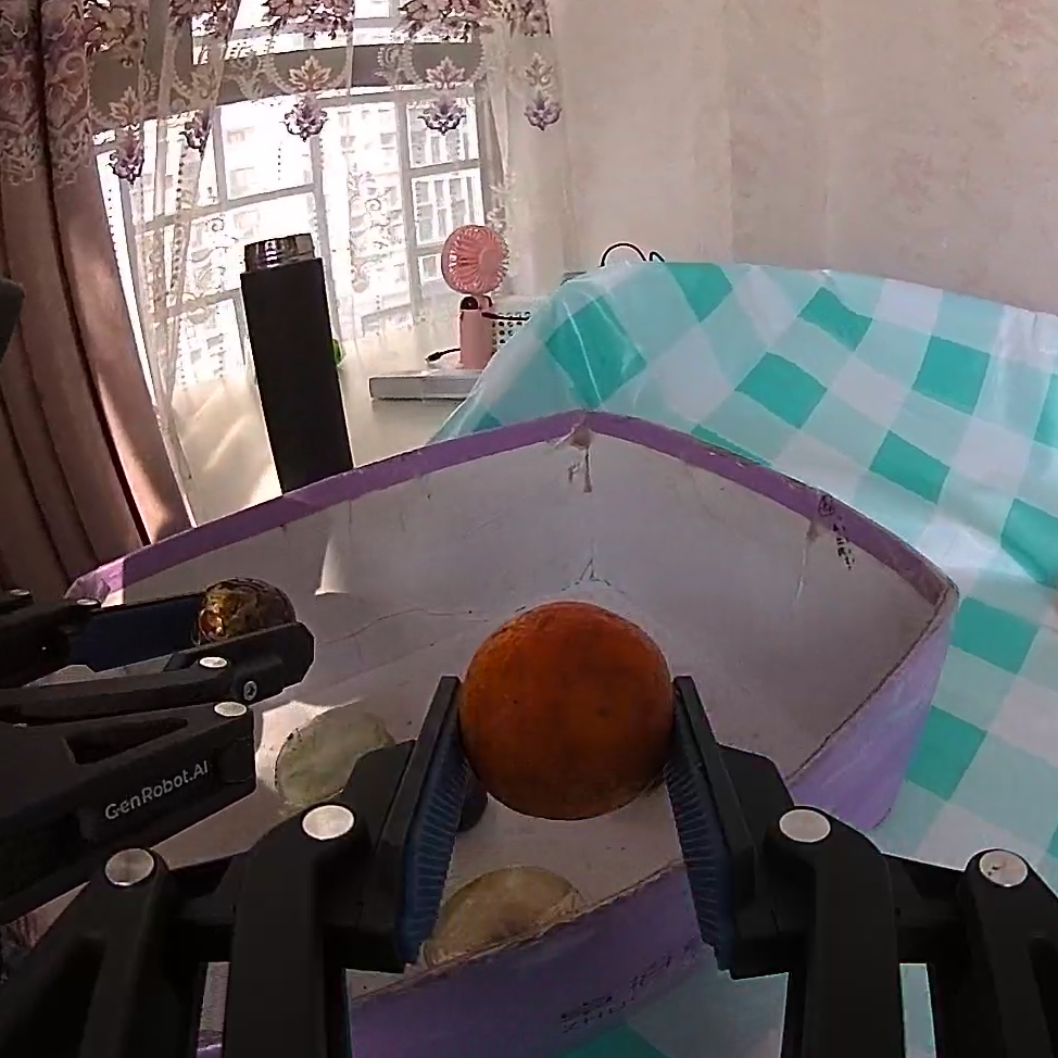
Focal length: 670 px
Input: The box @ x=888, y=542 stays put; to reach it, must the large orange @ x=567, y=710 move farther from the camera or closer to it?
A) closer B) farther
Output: B)
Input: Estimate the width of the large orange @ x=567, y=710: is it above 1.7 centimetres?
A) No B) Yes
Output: B)
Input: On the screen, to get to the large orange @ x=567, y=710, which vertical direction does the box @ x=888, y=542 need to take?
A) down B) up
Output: A)
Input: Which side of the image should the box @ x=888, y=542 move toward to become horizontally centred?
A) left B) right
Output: A)
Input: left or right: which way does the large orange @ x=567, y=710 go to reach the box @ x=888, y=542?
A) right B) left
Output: A)
